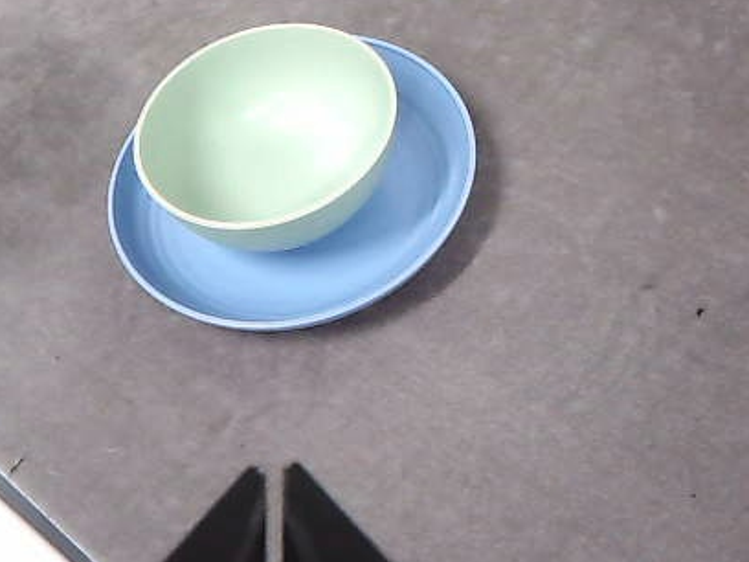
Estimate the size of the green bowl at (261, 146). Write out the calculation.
Real size ~ 13.0 cm
Edge pixels: (136, 136), (390, 136)
Size in the image = 390 - 136 = 254 px
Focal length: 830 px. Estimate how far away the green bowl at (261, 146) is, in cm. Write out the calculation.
Depth = focal length * real size / size in the image = 830 * 13.0 / 254 = 42.5 cm
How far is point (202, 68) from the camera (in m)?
0.450
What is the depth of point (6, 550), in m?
0.384
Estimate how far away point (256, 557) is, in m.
0.099
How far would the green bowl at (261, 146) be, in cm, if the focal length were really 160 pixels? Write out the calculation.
Depth = focal length * real size / size in the image = 160 * 13.0 / 254 = 8.2 cm
